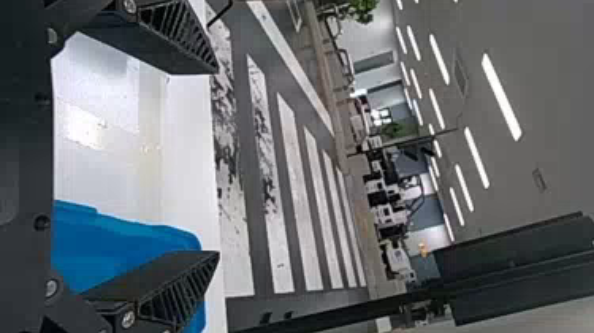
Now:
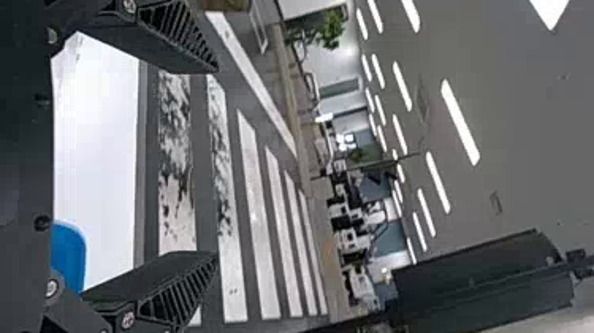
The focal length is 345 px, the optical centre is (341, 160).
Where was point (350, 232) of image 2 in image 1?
[387, 207]
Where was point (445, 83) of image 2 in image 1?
[486, 57]
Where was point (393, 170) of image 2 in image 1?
[430, 146]
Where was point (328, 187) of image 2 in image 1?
[365, 164]
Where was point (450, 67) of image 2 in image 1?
[491, 39]
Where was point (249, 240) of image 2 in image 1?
[292, 217]
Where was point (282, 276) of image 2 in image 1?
[323, 251]
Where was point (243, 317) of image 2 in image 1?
[290, 289]
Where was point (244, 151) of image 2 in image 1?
[284, 132]
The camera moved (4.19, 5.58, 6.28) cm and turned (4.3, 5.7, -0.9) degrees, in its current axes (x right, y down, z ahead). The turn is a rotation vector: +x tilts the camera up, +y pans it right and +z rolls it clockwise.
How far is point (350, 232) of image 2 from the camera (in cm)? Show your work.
In image 1: (387, 207)
Lens distortion: small
With the camera's turn undone = (387, 207) rotated by (-4.3, -5.7, 0.9) degrees = (352, 234)
Shift in x = 352 - 350 = 2 px, too small to triangulate
Estimated depth ~ 956.4 cm
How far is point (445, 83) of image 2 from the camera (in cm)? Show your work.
In image 1: (486, 57)
Lens distortion: small
With the camera's turn undone = (486, 57) rotated by (-4.3, -5.7, 0.9) degrees = (446, 90)
Shift in y = 90 - 83 = 7 px, too small to triangulate
Estimated depth ~ 492.6 cm
